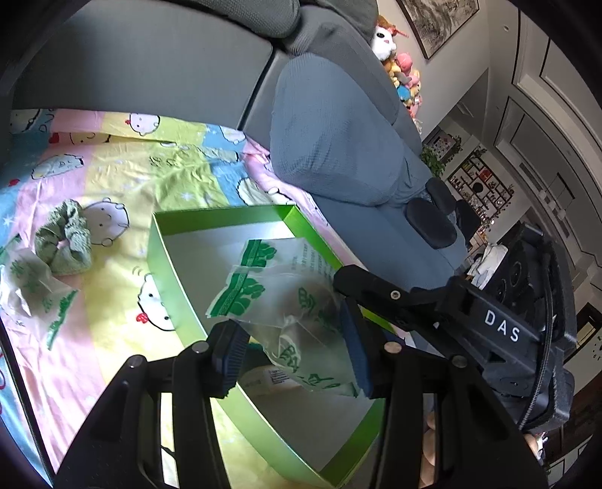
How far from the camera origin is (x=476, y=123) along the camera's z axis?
2901mm

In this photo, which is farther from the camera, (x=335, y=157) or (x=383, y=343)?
(x=335, y=157)

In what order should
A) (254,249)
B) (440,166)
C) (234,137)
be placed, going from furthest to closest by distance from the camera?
(440,166)
(234,137)
(254,249)

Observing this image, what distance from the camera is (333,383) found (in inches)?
4.36

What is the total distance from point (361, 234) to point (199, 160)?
1.479 feet

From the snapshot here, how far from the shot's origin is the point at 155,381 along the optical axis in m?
0.061

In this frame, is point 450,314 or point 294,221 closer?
point 450,314

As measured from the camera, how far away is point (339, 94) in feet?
1.492

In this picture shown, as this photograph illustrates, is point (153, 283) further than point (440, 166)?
No

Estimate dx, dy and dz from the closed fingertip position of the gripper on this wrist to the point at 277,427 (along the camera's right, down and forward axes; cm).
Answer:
(-2.2, 13.7, 3.7)

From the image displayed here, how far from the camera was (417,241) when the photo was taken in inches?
41.20

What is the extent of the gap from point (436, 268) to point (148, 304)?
1.080m

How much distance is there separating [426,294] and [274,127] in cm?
51.5

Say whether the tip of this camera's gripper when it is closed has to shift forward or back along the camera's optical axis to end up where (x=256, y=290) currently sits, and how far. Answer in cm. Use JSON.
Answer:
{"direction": "back", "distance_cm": 2.5}

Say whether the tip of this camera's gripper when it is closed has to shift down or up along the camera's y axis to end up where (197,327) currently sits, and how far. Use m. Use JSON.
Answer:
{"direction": "down", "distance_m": 0.021}

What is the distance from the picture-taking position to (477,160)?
3.425m

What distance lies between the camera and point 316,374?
0.354ft

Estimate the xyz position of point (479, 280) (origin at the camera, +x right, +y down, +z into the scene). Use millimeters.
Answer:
(2624, 508, 2622)

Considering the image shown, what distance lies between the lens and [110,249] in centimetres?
18.7

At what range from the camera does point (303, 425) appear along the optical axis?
182mm

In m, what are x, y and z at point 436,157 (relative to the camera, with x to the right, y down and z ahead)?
(1.237, -0.811, 1.746)

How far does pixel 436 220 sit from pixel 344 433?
1.330 metres

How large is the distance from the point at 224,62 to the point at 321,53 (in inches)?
10.37

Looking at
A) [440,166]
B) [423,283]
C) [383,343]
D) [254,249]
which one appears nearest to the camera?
[383,343]

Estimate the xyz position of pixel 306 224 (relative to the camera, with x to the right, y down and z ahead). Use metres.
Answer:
(0.006, -0.029, 0.314)

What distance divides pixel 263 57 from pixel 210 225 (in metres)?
0.490

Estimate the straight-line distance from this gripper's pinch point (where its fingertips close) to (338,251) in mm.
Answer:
351
